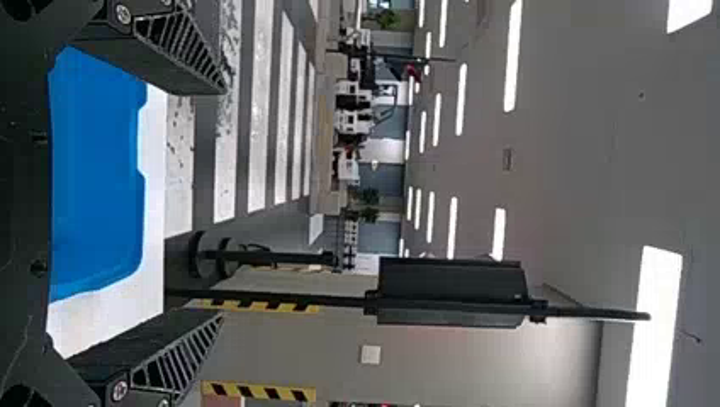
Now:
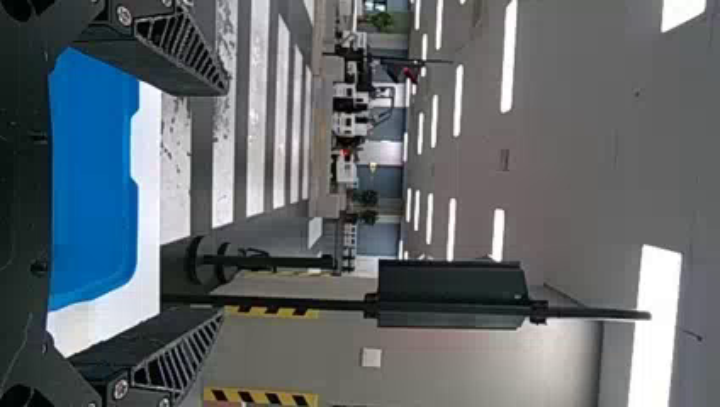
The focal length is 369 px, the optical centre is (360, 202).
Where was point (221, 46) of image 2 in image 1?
[225, 42]
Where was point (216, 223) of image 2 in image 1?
[218, 217]
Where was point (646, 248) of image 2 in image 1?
[646, 249]
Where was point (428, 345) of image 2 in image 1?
[428, 342]
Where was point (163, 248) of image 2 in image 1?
[167, 241]
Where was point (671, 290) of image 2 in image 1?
[671, 292]
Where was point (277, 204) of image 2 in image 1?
[278, 200]
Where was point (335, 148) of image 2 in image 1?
[337, 145]
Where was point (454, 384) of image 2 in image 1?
[452, 381]
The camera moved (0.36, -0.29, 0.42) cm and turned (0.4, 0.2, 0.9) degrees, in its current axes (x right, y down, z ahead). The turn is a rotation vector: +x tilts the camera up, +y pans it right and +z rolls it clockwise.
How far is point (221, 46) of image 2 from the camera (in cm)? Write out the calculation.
Same point in image 1: (225, 42)
Lens distortion: small
Without the rotation = (225, 42) rotated by (-0.4, -0.2, -0.9) degrees = (221, 47)
Shift in y = 47 - 46 = 1 px, too small to triangulate
Depth: about 260.8 cm
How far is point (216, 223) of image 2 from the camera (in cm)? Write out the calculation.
Same point in image 1: (218, 217)
Lens distortion: small
Without the rotation = (218, 217) rotated by (-0.4, -0.2, -0.9) degrees = (217, 222)
Shift in x = 217 - 216 = 1 px, too small to triangulate
Depth: about 268.3 cm
